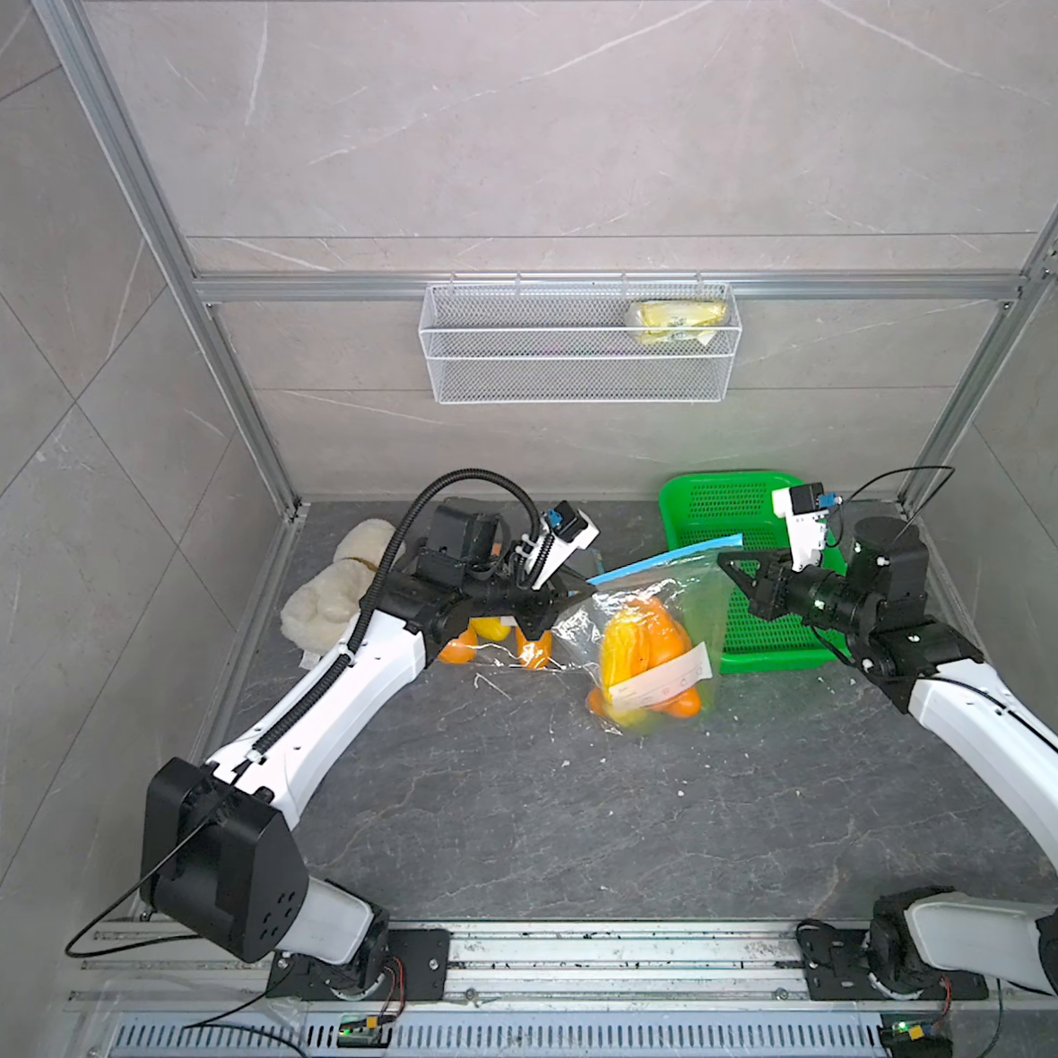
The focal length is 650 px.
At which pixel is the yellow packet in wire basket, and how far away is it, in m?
(663, 322), 0.864 m
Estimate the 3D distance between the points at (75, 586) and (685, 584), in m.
0.716
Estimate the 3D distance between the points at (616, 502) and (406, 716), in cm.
54.5
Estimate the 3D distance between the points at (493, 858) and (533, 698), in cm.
22.6
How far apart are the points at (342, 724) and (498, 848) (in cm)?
43.3
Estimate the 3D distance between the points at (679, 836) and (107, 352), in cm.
93.5
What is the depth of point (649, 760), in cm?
91.4
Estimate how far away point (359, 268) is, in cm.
92.4
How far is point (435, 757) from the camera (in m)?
0.917
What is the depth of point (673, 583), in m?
0.790
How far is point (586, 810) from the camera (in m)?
0.869
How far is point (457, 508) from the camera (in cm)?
61.0
